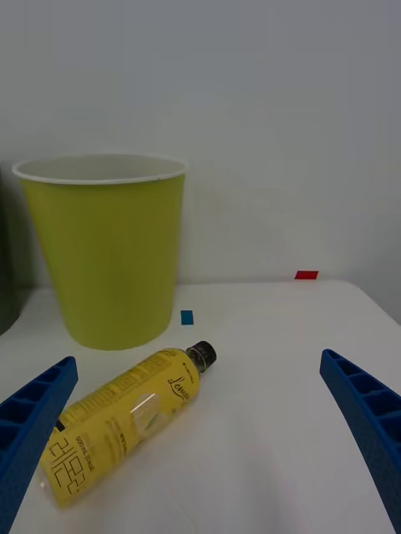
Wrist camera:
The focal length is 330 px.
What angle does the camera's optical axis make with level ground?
27 degrees.
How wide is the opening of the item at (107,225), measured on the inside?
18.7 cm.
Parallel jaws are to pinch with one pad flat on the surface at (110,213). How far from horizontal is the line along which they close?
11 degrees.
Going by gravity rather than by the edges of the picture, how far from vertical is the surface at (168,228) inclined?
8 degrees.
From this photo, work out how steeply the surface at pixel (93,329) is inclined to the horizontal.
84 degrees.
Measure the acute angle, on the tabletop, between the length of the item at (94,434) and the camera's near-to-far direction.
42 degrees.
